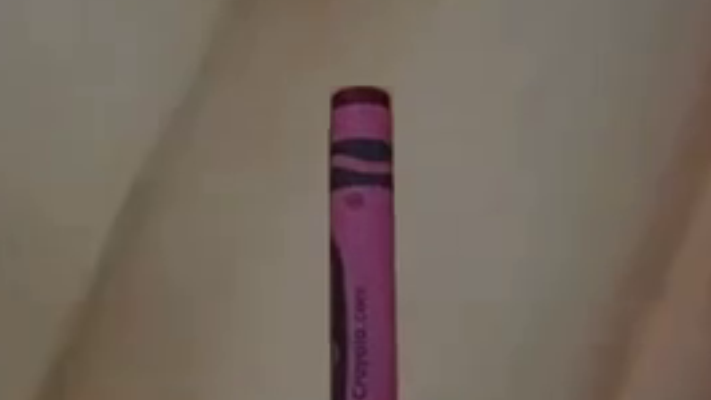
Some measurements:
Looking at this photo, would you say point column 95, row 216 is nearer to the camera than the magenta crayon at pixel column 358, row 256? no
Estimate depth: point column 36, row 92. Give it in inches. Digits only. 7
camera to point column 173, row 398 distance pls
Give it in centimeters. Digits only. 18
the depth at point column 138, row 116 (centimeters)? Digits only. 18
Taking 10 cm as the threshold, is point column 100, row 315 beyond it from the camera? yes
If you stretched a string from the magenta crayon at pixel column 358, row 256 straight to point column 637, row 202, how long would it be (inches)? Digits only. 6
